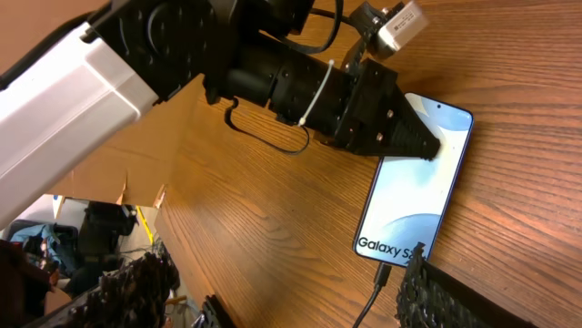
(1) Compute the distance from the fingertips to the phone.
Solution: approximately 21.4 cm
